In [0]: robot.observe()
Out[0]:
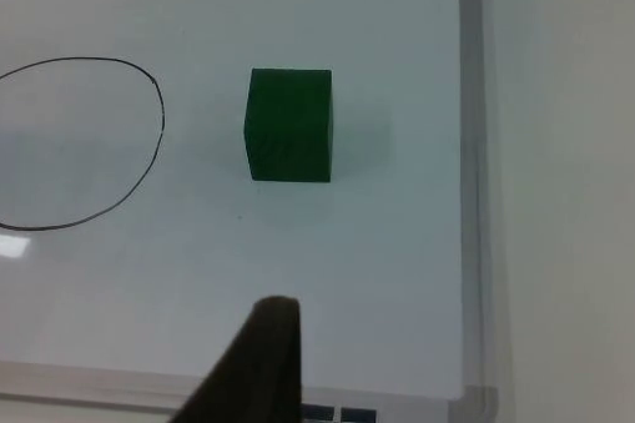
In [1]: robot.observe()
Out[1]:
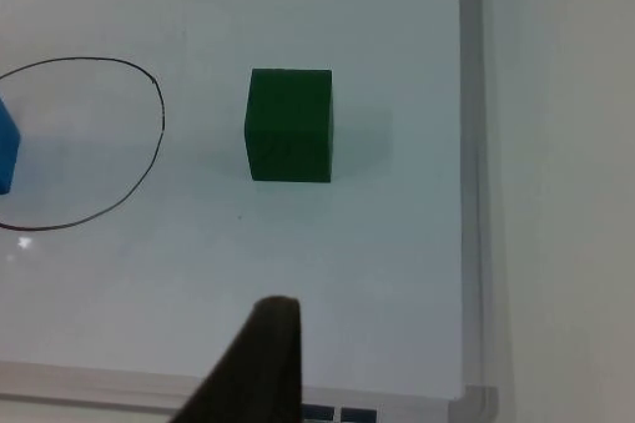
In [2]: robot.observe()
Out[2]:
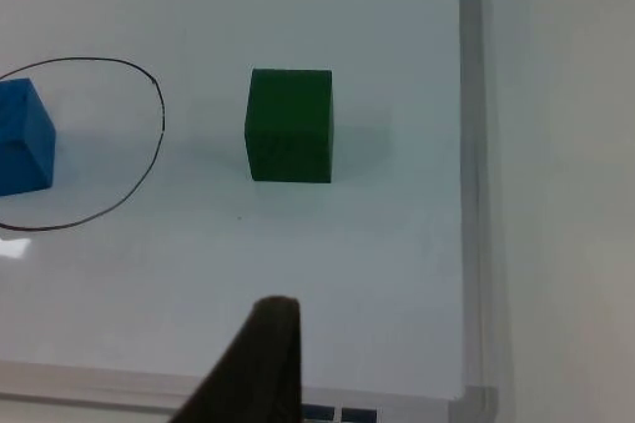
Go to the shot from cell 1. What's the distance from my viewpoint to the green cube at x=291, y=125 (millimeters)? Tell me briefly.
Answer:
Roughly 429 millimetres from the viewpoint.
